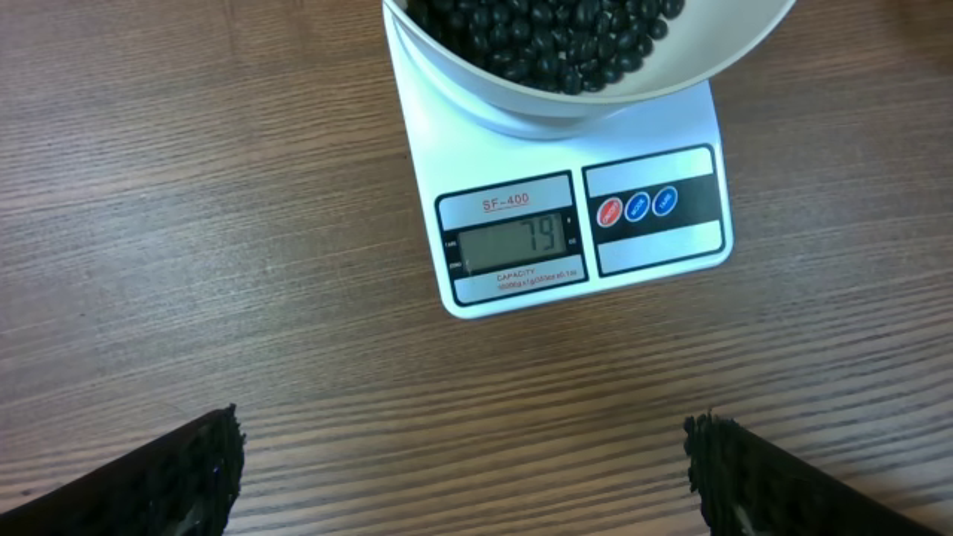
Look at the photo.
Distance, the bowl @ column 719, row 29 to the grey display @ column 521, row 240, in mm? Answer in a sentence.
The bowl @ column 719, row 29 and the grey display @ column 521, row 240 are 119 mm apart.
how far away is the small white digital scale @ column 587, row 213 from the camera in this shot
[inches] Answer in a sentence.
Looking through the camera, the small white digital scale @ column 587, row 213 is about 9.4 in away.
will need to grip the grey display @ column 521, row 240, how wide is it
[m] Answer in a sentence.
The grey display @ column 521, row 240 has a width of 0.020 m.
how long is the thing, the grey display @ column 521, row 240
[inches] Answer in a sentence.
A ruler laid along the grey display @ column 521, row 240 would read about 2.0 in.
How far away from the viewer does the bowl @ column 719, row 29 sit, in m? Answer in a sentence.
Relative to the camera, the bowl @ column 719, row 29 sits at a depth of 0.187 m.
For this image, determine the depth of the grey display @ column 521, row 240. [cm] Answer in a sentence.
From the lens, the grey display @ column 521, row 240 is about 23.6 cm away.
